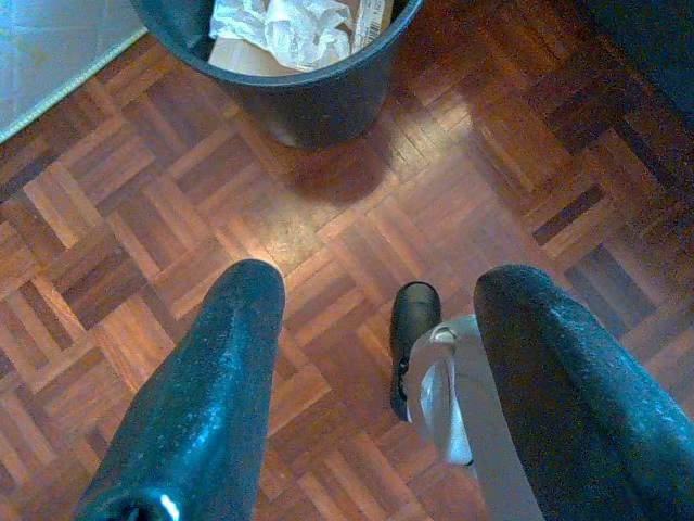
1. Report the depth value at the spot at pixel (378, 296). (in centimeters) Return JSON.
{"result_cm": 65.5}
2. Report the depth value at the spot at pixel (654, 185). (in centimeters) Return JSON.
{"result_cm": 64.8}
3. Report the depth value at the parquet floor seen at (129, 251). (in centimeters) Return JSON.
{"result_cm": 67.6}
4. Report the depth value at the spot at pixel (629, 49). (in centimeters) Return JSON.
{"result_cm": 62.4}
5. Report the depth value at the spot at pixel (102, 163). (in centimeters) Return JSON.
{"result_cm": 68.7}
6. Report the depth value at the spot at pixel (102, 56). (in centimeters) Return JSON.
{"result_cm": 66.9}
